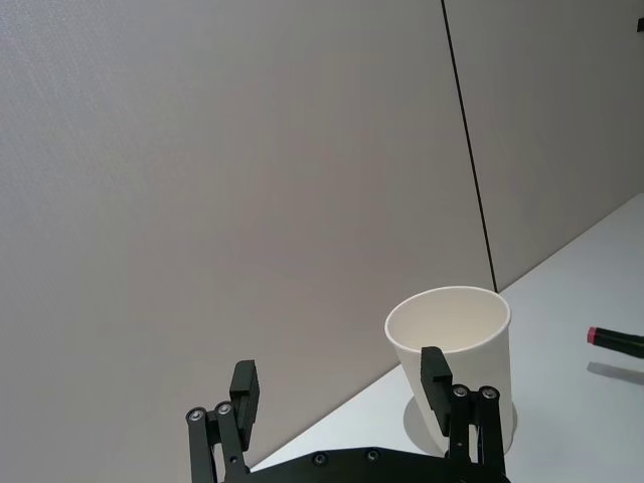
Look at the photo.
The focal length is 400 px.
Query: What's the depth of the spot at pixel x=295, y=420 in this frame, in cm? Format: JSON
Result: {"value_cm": 36.8}
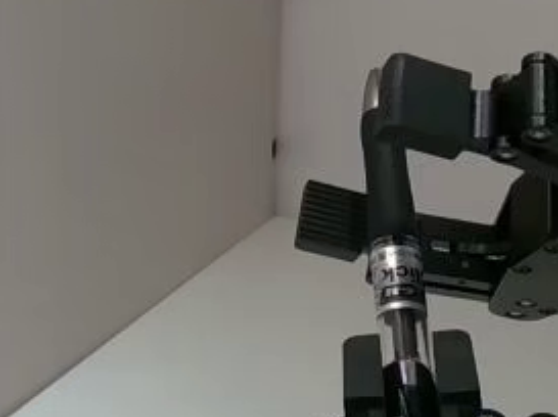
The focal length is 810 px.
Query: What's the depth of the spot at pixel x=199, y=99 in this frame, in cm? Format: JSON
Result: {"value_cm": 65.7}
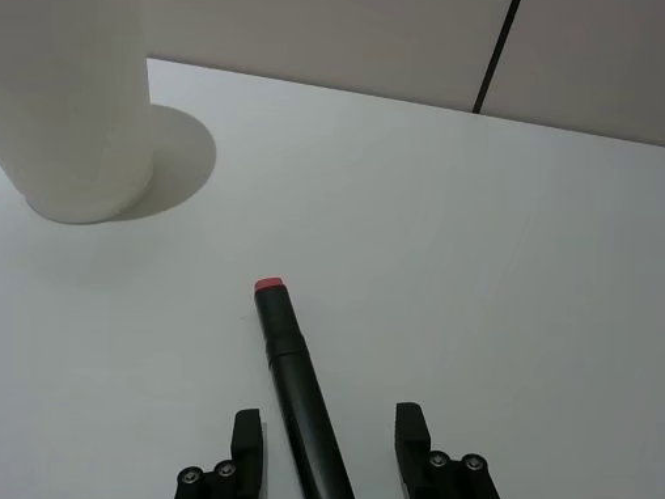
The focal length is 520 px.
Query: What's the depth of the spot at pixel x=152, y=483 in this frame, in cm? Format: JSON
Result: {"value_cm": 18.3}
